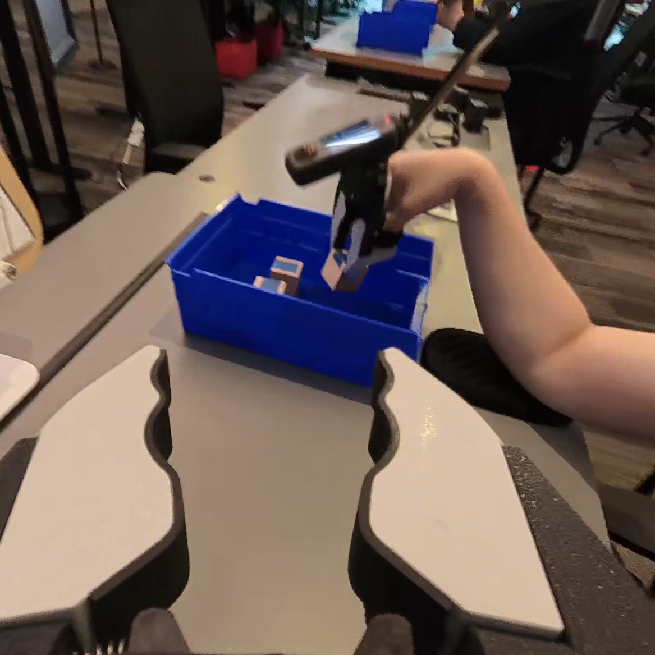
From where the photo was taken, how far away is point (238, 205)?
2.156ft

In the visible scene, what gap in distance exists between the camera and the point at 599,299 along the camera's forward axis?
2330 millimetres

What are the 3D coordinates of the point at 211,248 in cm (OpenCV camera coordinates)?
(-16.0, -9.8, 59.8)

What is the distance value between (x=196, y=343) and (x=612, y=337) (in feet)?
1.48

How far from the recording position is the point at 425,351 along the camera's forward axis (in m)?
0.59

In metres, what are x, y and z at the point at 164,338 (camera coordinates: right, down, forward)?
(-0.206, 0.018, 0.539)

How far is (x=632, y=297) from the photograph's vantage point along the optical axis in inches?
94.19

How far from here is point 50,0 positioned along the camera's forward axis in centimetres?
84.6

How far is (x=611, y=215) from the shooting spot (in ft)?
10.49

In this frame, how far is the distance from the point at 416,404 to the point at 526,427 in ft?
1.60

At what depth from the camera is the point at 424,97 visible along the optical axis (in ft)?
5.22

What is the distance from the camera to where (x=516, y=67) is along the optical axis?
2023 millimetres

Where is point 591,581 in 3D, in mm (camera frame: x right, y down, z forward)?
(38, 38, 67)

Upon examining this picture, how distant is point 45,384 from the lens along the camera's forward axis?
450 mm
